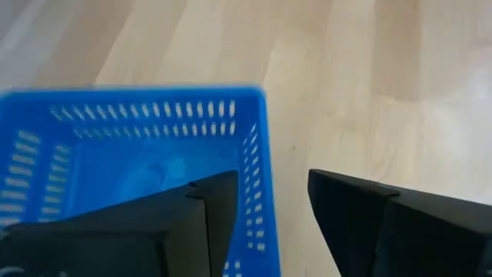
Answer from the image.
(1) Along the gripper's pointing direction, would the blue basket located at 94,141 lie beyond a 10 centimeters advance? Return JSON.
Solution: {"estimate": false}
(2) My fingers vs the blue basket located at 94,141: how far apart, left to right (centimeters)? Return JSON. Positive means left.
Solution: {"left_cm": 13}
